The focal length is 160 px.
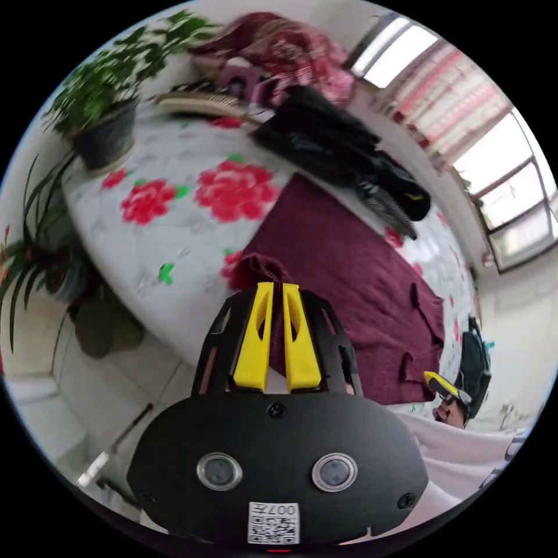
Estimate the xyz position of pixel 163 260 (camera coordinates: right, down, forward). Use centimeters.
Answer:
(-23.0, -4.7, 26.6)

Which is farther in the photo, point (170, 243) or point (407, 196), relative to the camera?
point (407, 196)

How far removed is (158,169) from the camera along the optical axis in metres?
0.300

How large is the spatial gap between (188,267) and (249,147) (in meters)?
0.429

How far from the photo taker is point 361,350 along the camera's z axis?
0.346 m

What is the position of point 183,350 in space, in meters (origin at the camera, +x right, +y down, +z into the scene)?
(-0.181, 0.122, 0.255)

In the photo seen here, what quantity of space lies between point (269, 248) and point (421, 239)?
0.851 m

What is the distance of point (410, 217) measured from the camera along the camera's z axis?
522 millimetres

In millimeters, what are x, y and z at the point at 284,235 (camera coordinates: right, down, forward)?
(6, -111, 358)

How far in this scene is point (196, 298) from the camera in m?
0.271

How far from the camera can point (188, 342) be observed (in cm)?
25.4

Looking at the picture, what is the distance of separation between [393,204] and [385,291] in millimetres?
347

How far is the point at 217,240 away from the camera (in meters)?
0.312

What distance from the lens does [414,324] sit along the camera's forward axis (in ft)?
1.467

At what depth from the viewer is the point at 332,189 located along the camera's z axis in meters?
0.477

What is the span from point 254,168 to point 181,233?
273 mm

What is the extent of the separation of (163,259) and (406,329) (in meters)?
0.680

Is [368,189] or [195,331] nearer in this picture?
[195,331]

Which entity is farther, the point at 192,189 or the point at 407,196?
the point at 407,196

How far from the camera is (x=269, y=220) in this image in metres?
0.357

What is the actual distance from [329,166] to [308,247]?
0.301 meters
